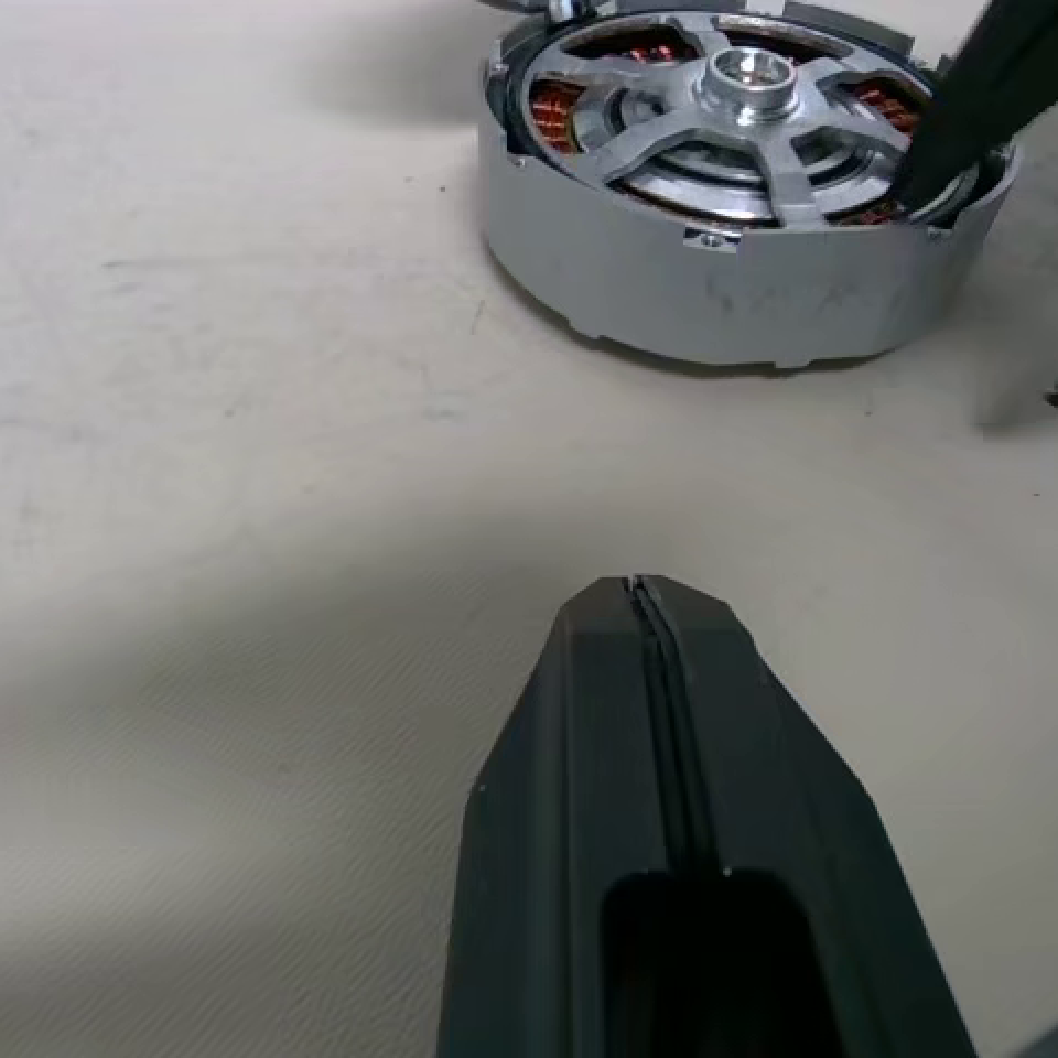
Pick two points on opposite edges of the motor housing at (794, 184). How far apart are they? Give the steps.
Real size ≈ 8.6 cm
Edges: (480, 175), (1008, 191)
Apparent size = √((1008 − 480)² + (191 − 175)²) = 528 px
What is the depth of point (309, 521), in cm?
12.5
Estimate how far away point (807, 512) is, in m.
0.13
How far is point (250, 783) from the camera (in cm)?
10.1
